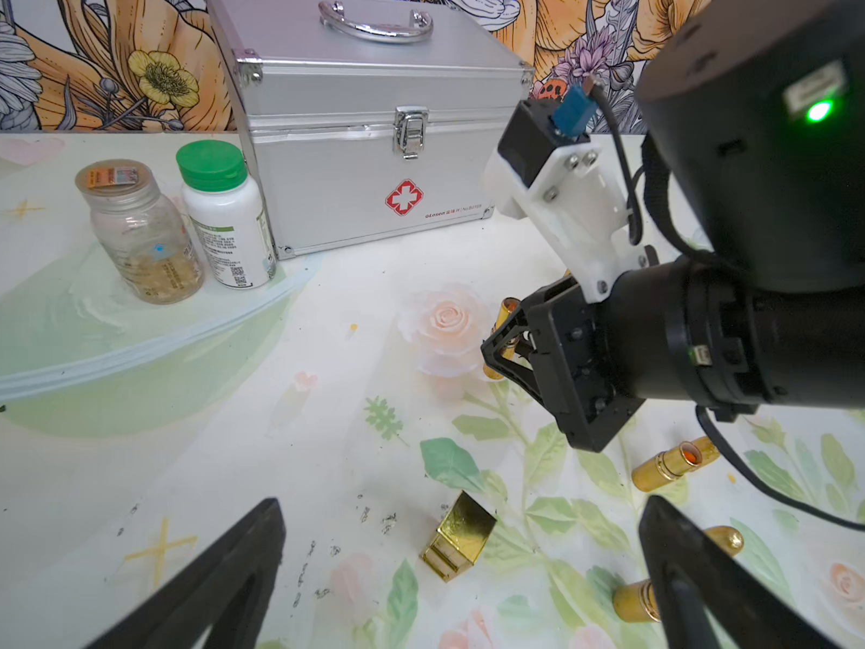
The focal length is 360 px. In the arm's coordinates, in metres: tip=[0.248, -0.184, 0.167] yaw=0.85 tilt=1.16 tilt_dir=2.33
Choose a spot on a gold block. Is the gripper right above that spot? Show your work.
Gold block: at (454, 548)
Going straight down, the gripper lands at: (412, 584)
Offset right in the image ≈ 0.013 m
Offset up in the image ≈ 0.008 m
Image right, in the arm's axes = (cos(yaw), sin(yaw)) = (cos(0.85), sin(0.85)) = (0.660, 0.751)
Image up, in the arm's axes = (-sin(yaw), cos(yaw)) = (-0.751, 0.660)
Move = offset right * image right + offset up * image up = 0.013 * (0.660, 0.751) + 0.008 * (-0.751, 0.660) = (0.003, 0.015) m
Target = tip + move = (0.248, -0.184) + (0.003, 0.015) = (0.251, -0.169) m
Length of the move = sqrt(0.003^2 + 0.015^2) = 0.015 m
Lined up (within 0.02 m)? 0.015 < 0.02, so yes
